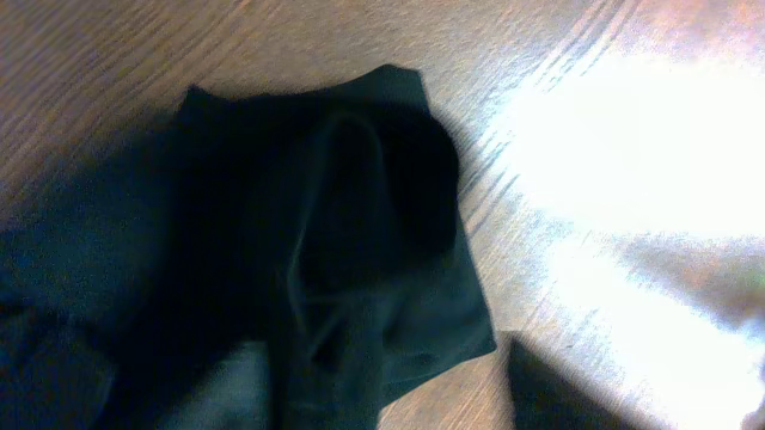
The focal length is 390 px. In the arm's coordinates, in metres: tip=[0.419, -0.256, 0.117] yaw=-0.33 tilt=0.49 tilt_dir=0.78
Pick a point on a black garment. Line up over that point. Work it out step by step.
Black garment: at (267, 228)
Where the gripper would land: (332, 276)
Error right in the image ≈ -0.033 m
Error up in the image ≈ 0.025 m
Image right, in the arm's axes = (cos(yaw), sin(yaw)) = (cos(-0.33), sin(-0.33)) = (0.946, -0.324)
Image up, in the arm's axes = (-sin(yaw), cos(yaw)) = (0.324, 0.946)
Move = error right * image right + error up * image up = -0.033 * (0.946, -0.324) + 0.025 * (0.324, 0.946) = (-0.023, 0.034) m
Target = tip + move = (0.419, -0.256) + (-0.023, 0.034) = (0.396, -0.222) m
Length of the move = sqrt((-0.023)^2 + 0.034^2) = 0.041 m
Already lined up (within 0.02 m)? 0.041 >= 0.02, so no
